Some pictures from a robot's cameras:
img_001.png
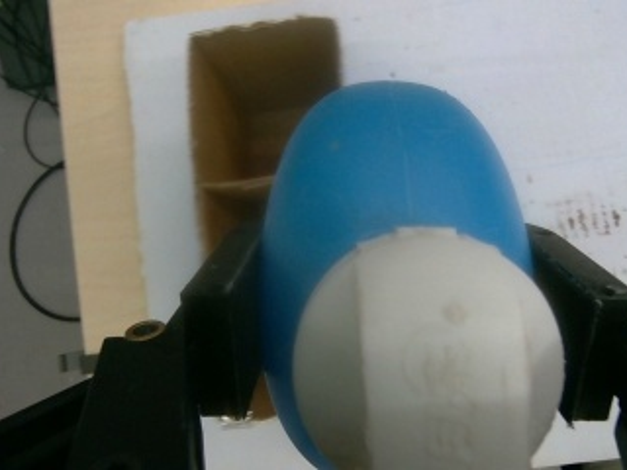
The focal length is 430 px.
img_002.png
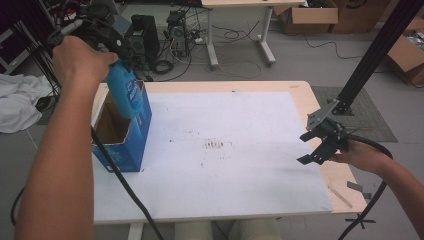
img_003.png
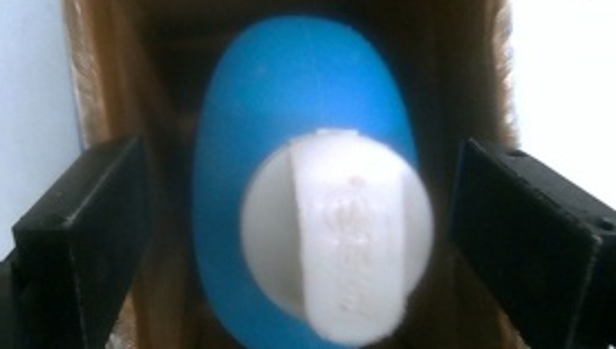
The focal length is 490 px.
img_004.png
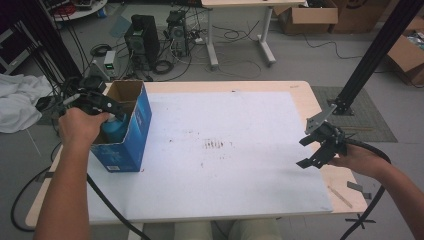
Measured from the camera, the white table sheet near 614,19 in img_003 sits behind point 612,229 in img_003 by 0.23 metres.
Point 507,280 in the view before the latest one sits 0.09 metres from the camera.
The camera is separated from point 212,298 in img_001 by 0.07 metres.
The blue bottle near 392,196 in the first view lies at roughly 0.08 metres from the camera.
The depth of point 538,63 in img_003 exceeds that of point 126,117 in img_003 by 0.16 metres.
